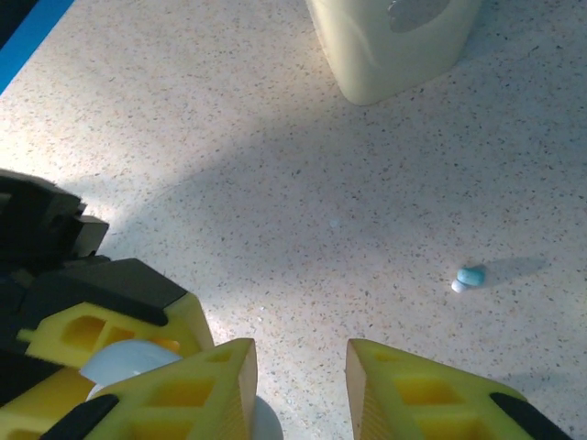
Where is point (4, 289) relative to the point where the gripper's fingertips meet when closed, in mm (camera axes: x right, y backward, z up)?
(-82, -6, 16)

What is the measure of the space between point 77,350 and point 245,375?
0.206 ft

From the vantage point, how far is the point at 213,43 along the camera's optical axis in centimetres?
40.9

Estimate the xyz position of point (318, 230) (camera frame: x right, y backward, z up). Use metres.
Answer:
(0.023, -0.353, -0.007)

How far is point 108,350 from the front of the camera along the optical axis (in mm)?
99

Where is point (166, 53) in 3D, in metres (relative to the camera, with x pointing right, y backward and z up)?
(-0.152, -0.423, 0.202)

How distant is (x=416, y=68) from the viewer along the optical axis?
0.309 m

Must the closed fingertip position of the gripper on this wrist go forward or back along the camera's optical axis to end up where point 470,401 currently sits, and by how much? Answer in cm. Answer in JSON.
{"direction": "back", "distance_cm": 3.3}

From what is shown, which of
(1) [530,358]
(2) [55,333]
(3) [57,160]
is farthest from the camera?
(3) [57,160]

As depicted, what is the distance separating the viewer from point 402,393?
71 millimetres

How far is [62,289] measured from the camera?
0.104m

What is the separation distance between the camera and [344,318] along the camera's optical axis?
337 mm

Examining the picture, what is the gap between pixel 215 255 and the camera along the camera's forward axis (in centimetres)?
37.7

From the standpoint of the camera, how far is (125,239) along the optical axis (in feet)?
1.334

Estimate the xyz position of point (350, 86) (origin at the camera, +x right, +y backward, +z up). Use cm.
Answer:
(5.1, -32.6, 12.5)

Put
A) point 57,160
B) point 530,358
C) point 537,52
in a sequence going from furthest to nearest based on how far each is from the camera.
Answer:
1. point 57,160
2. point 537,52
3. point 530,358

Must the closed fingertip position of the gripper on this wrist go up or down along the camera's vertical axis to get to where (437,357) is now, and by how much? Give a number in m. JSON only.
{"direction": "down", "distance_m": 0.083}

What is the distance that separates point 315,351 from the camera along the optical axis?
13.38 inches

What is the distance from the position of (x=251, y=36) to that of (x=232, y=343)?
393 millimetres

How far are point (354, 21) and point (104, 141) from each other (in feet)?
1.107

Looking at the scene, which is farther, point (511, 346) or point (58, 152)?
point (58, 152)

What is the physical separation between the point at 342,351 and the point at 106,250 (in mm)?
286

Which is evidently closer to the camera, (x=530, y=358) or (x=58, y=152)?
(x=530, y=358)

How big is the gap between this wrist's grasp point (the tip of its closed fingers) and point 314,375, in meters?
0.268

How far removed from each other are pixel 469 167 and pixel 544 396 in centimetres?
20.1

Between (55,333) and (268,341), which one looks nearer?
(55,333)

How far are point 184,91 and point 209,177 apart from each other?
109mm
